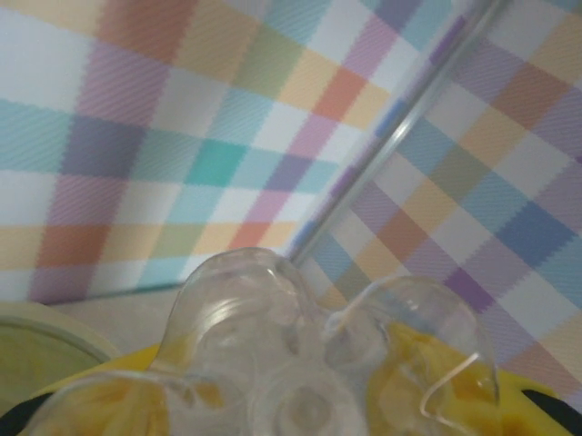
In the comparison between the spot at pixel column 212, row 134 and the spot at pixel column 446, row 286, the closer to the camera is the spot at pixel column 212, row 134.
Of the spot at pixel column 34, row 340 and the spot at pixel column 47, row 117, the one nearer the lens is the spot at pixel column 34, row 340.
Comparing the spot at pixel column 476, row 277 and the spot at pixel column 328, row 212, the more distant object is the spot at pixel column 328, row 212.
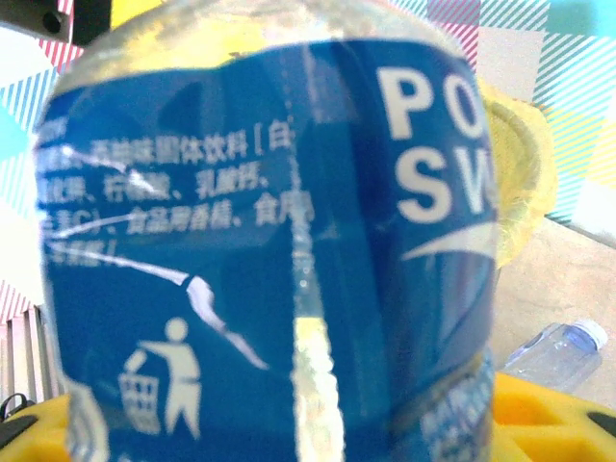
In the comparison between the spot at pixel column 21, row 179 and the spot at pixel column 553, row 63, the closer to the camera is the spot at pixel column 553, row 63.
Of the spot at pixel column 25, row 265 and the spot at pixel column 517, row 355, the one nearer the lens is the spot at pixel column 517, row 355.
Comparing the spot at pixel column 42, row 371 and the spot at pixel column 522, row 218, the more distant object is the spot at pixel column 42, row 371.
